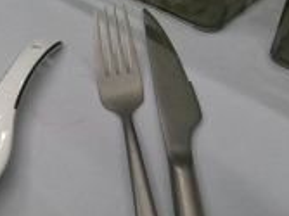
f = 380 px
**Between the fork at (139, 180) and the spot at (107, 80), which is at greater depth?
[1] the fork at (139, 180)
[2] the spot at (107, 80)**
2

**How far off is the spot at (75, 97) from whoever took this picture?
[1] 121 mm
[2] 202 mm**
2

**delta depth the spot at (68, 40) vs the spot at (9, 125)?
[1] 86 mm
[2] 60 mm
[3] 41 mm
[4] 29 mm**
2

**The spot at (234, 73) — depth?
[1] 371 mm
[2] 214 mm**
2

**At what distance from the camera does the spot at (111, 215) appear?
[1] 153 mm
[2] 84 mm**
1

**Checking: how far is the spot at (277, 175) from my camera right now?
[1] 95 mm
[2] 168 mm
[3] 299 mm**
2

**Let me check the distance from the fork at (139, 180) to the spot at (107, 80).
[1] 39 mm
[2] 68 mm**
2

